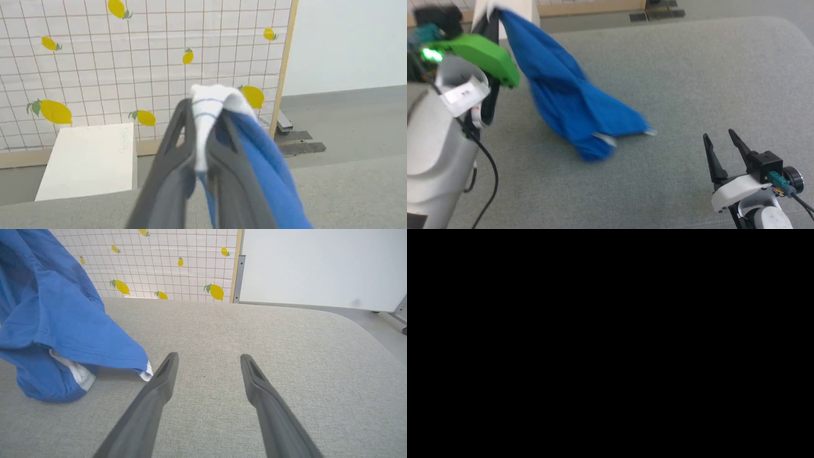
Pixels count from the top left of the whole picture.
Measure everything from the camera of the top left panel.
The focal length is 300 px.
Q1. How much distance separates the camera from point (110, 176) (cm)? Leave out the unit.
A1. 75.3

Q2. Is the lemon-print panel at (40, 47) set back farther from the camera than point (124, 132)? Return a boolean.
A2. False

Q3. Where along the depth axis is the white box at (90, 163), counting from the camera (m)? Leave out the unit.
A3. 0.788

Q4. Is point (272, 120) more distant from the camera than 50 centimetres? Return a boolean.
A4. True

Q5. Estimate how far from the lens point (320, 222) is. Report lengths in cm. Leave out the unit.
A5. 41.3

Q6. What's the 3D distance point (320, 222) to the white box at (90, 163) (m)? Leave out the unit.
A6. 0.586

